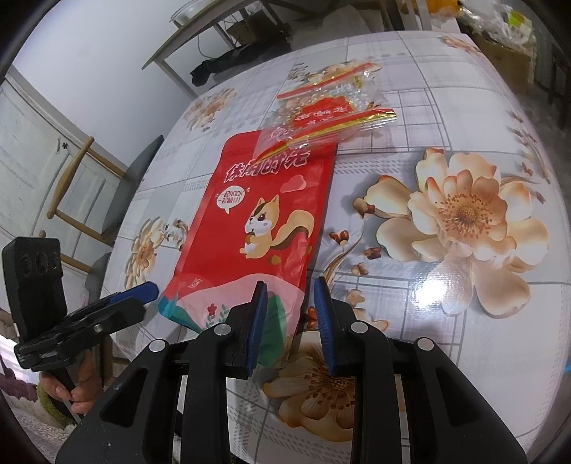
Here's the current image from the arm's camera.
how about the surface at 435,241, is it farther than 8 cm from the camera Yes
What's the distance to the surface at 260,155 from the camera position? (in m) 0.184 m
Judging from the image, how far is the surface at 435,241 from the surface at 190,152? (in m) 0.346 m
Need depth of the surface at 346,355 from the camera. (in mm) 67 mm
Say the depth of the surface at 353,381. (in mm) 96 mm
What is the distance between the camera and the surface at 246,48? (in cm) 72.4 cm
